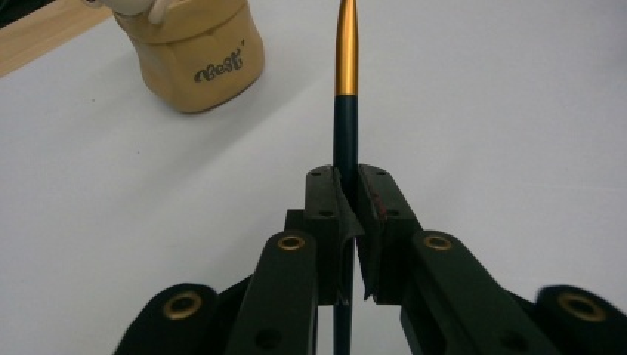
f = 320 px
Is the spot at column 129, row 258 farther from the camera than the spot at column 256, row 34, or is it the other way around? the spot at column 256, row 34
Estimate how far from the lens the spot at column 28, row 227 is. 19.5 centimetres
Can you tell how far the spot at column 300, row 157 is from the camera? 21.1 centimetres
